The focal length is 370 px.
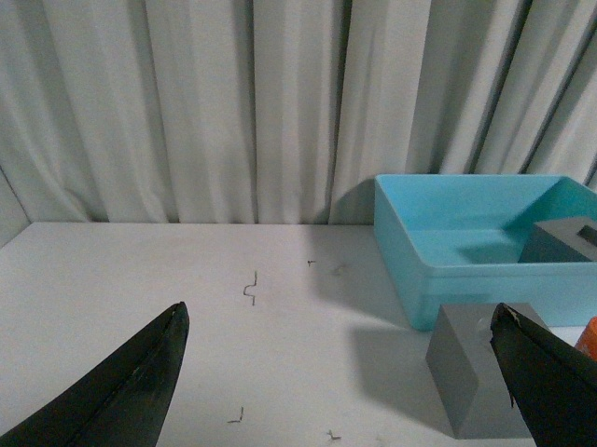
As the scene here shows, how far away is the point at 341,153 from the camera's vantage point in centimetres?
55.3

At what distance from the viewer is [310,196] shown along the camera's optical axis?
0.61m

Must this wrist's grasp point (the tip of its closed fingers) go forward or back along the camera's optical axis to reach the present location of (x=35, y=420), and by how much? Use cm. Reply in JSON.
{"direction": "back", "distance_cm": 4.0}

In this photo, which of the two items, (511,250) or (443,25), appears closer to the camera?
(443,25)

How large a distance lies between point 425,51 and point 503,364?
0.50 meters

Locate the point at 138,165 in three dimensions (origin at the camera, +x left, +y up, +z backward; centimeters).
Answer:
(24.1, 9.6, -56.0)

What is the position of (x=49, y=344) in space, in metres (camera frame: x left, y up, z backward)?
(0.279, -0.129, -0.414)

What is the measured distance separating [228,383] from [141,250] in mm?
285

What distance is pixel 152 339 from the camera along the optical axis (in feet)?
0.27

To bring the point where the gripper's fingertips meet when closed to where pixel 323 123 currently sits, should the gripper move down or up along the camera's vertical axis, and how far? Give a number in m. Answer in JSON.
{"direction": "up", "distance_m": 0.172}

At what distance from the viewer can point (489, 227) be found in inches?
24.76

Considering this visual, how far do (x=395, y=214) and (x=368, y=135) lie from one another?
0.13 metres

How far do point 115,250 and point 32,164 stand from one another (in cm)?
17.7

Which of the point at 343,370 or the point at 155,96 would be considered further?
the point at 155,96

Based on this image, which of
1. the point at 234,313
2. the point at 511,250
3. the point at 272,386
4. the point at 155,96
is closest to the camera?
the point at 272,386

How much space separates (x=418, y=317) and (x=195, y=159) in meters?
0.38

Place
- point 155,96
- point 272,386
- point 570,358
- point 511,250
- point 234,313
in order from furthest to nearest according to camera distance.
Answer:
point 511,250 → point 155,96 → point 234,313 → point 272,386 → point 570,358

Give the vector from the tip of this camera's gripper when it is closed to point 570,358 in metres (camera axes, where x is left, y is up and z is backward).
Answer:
(-0.048, -0.006, 0.025)

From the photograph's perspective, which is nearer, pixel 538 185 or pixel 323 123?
pixel 323 123

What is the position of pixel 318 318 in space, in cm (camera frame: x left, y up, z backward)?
(-2.5, -11.0, -45.4)

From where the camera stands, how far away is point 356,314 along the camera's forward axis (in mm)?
461

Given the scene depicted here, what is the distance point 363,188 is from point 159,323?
20.94 inches

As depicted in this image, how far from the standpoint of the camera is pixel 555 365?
7.7 cm

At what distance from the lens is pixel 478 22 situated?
1.564 ft

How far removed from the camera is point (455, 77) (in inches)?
20.46

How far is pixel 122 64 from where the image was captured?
1.584 ft

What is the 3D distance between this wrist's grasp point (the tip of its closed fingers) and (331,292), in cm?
39.9
